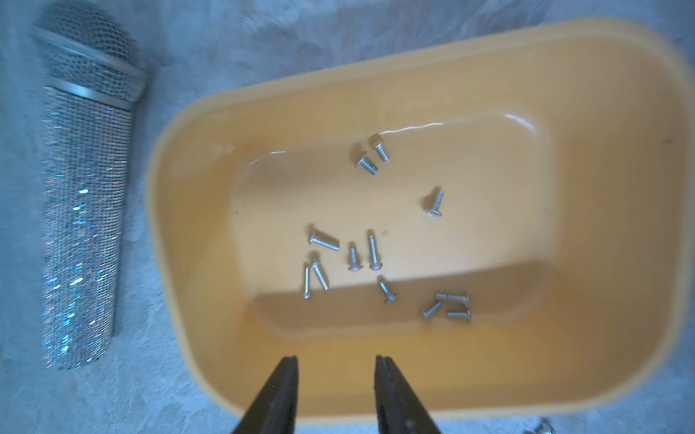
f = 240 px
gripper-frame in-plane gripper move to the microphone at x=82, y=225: left 167 millimeters; up 17 millimeters
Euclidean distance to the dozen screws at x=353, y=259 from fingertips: 84 millimeters
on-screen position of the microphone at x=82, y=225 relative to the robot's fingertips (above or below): above
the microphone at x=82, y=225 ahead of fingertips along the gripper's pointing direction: 79 millimeters
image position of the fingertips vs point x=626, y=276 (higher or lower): lower
